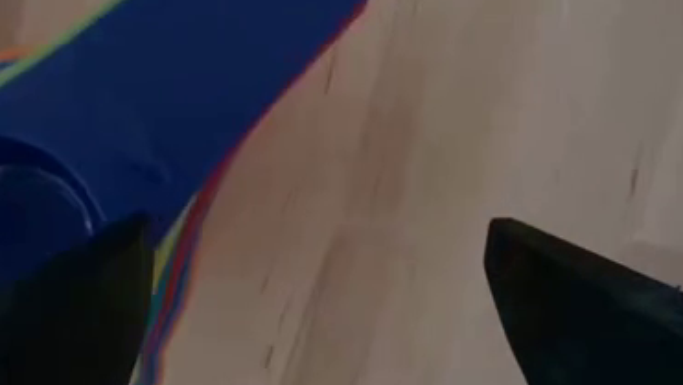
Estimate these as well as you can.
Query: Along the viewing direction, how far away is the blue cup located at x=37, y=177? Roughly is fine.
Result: about 12 centimetres
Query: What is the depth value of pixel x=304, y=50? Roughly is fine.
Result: about 12 centimetres
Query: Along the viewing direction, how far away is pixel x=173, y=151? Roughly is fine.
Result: about 11 centimetres
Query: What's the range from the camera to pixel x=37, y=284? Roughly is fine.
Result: about 7 centimetres
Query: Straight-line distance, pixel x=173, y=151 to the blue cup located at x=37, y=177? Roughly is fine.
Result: about 3 centimetres
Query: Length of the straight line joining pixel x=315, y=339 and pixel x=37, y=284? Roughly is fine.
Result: about 13 centimetres
